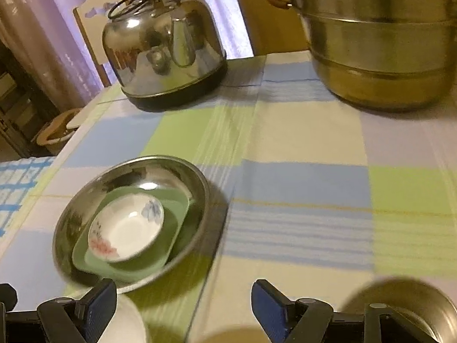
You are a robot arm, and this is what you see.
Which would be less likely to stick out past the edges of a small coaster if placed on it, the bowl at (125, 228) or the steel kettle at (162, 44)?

the bowl

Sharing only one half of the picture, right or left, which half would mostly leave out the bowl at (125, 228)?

right

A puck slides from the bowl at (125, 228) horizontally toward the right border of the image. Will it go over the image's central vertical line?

yes

